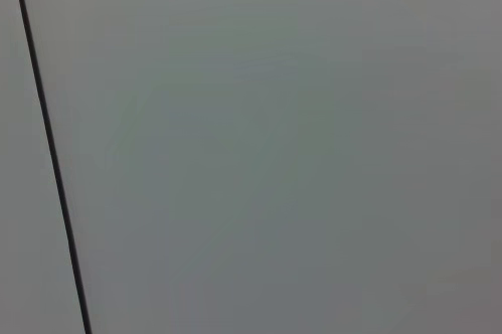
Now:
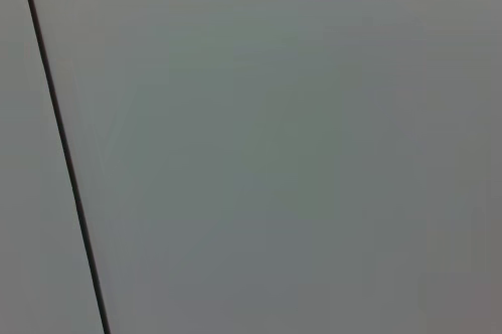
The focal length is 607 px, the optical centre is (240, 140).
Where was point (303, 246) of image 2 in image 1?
[303, 292]
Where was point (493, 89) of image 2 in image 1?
[499, 130]
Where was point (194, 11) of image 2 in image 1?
[196, 48]
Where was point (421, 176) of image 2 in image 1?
[425, 219]
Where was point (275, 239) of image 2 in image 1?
[274, 285]
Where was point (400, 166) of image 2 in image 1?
[404, 209]
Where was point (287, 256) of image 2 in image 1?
[286, 302]
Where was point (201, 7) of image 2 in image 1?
[203, 44]
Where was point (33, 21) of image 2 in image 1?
[31, 57]
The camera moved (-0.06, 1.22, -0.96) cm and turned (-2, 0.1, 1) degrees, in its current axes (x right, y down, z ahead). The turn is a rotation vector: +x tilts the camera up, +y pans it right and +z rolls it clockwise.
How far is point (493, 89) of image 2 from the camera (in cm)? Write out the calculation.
Same point in image 1: (499, 130)
Lens distortion: small
Corrected for the turn = (499, 130) rotated by (2, -0.1, -1) degrees = (498, 104)
Disparity in y = 104 - 89 = 15 px
Pixels from centre = 104 - 140 = -36 px
Depth = (focal length · move down - pixels from centre · move ahead) / disparity = (607 · 1.22 - (-36) · (-0.96)) / 15 = (740.54 - 34.56) / 15 = 705.98 / 15 = 47.1 cm
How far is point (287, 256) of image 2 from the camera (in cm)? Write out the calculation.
Same point in image 1: (286, 302)
Lens distortion: small
Corrected for the turn = (286, 302) rotated by (2, -0.1, -1) degrees = (287, 279)
Disparity in y = 279 - 256 = 23 px
Pixels from centre = 279 - 140 = 139 px
Depth = (focal length · move down - pixels from centre · move ahead) / disparity = (607 · 1.22 - 139 · (-0.96)) / 23 = (740.54 - (-133.44)) / 23 = 873.98 / 23 = 38.0 cm
